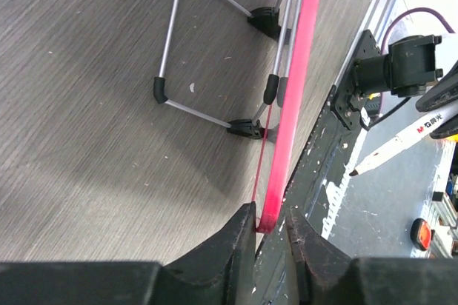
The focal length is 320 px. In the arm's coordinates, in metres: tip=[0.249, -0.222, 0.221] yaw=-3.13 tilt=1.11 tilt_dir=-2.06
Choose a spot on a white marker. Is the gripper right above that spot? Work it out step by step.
White marker: pixel (410, 135)
Where the gripper would land: (117, 196)
Offset right in the image ≈ 0.071 m
Offset up in the image ≈ 0.038 m
Image right, in the arm's axes = (cos(yaw), sin(yaw)) = (cos(-3.13), sin(-3.13)) = (-1.000, -0.012)
Image up, in the arm's axes = (-sin(yaw), cos(yaw)) = (0.012, -1.000)
Move = offset right * image right + offset up * image up = 0.071 * (-1.000, -0.012) + 0.038 * (0.012, -1.000) = (-0.071, -0.039) m
Target = tip + move = (0.249, -0.222) + (-0.071, -0.039) = (0.178, -0.261) m
Length of the move = sqrt((-0.071)^2 + (-0.039)^2) = 0.081 m
Lined up (within 0.02 m)? 0.081 >= 0.02, so no
